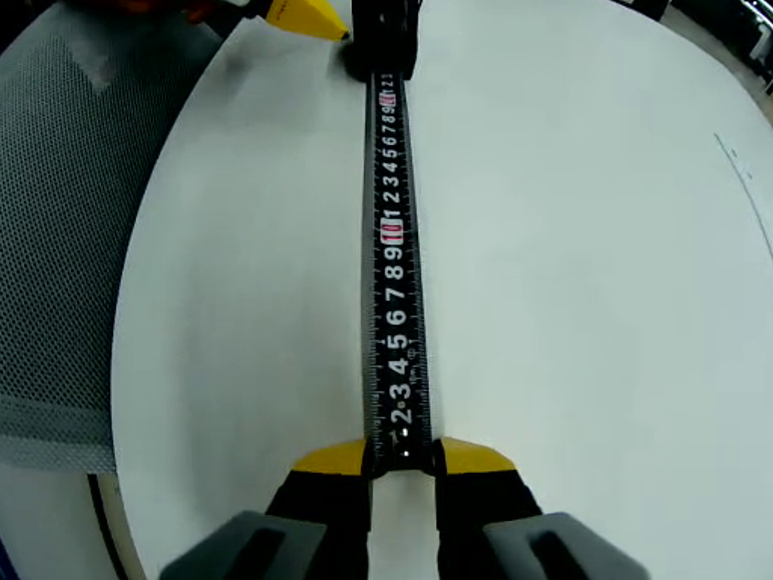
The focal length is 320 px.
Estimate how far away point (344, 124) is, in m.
0.18
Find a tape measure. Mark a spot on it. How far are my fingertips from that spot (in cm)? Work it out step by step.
Where the fingertips would meet: at (415, 436), depth ≈ 12.5 cm
Tape measure: at (397, 385), depth ≈ 11.8 cm
Forward = object depth − fingertip depth = 11.8 − 12.5 = -0.7 cm
Right of the fingertips ≈ -0.7 cm
Down from the fingertips ≈ -2.6 cm
Total distance = √(forward² + right² + down²) = √((-0.7)² + (-0.7)² + (-2.6)²) = 2.8 cm
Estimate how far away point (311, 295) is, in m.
0.15
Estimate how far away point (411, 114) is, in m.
0.19
